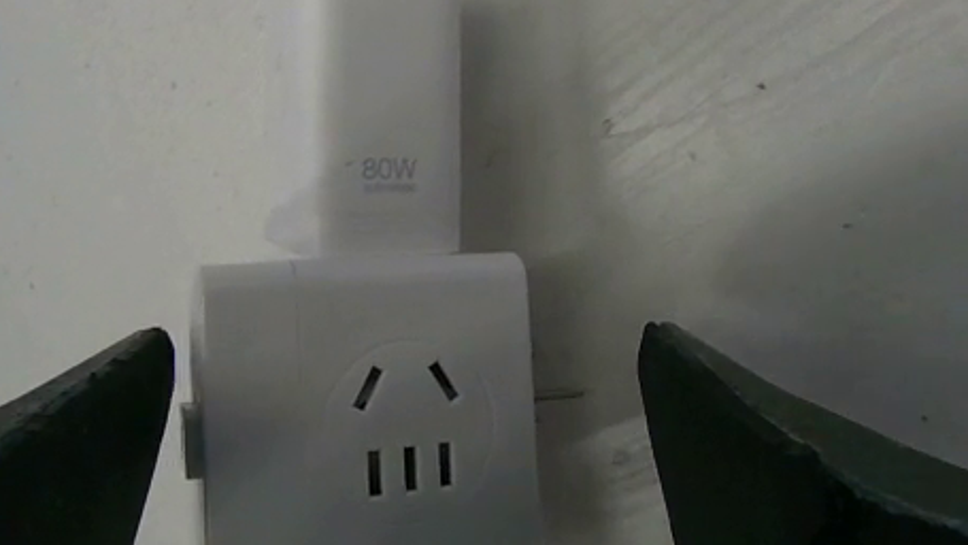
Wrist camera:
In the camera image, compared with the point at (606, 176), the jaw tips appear lower.
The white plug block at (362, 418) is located 17 millimeters from the end effector's fingertips.
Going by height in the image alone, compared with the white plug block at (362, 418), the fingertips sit higher.
